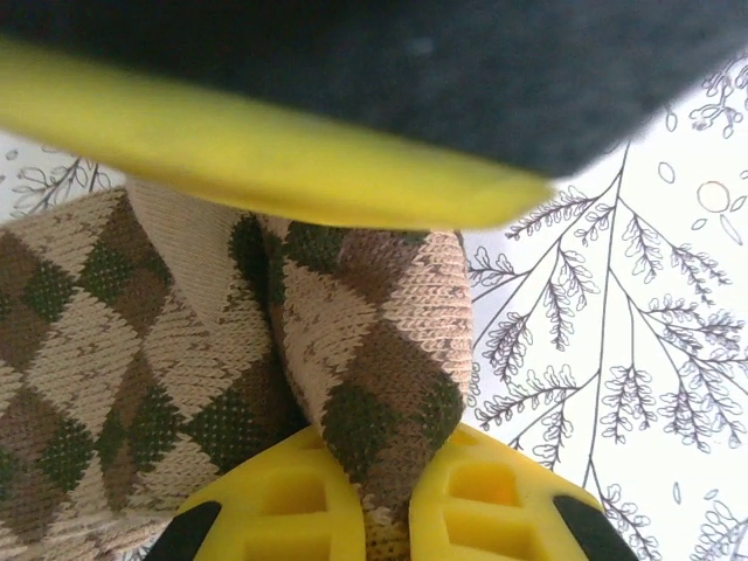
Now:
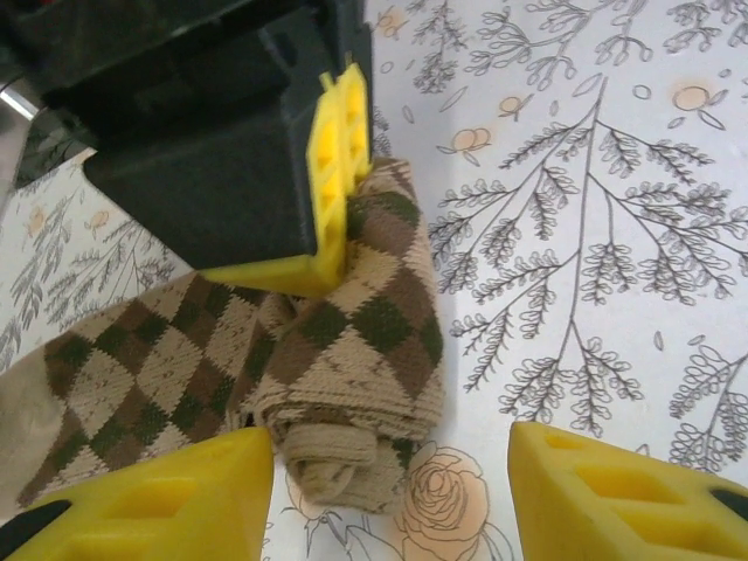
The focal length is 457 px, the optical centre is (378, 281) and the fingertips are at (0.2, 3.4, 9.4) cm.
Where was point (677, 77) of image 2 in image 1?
[701, 164]
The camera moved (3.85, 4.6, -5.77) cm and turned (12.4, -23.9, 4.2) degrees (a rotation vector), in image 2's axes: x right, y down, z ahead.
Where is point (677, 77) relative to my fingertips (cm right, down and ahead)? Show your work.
Match in image 1: (701, 164)
Lens distortion: small
Corrected for the turn = (701, 164) rotated by (-12.4, 23.9, -4.2) degrees = (1092, 187)
Shift in x = 1092 − 677 = 415 px
Pixels from centre = 1092 − 378 = 714 px
Depth = (focal length × move right − pixels from centre × move ahead) ÷ shift = (457 × 3.85 − 714 × (-5.77)) ÷ 415 = (1759.45 − (-4119.78)) ÷ 415 = 5879.23 ÷ 415 = 14.2 cm
Right of the camera = (x − centre x) × depth ÷ focal length = (677 − 378) × 14.2 ÷ 457 = 9.3 cm
Down from the camera = (y − centre y) × depth ÷ focal length = (77 − 281) × 14.2 ÷ 457 = -6.3 cm
Offset = (right, down, depth) − fingertips = (9.3, -6.3, 14.2) − (0.2, 3.4, 9.4) = (9.1, -9.7, 4.8) cm
If I closed now, would that point be between the fingertips? no
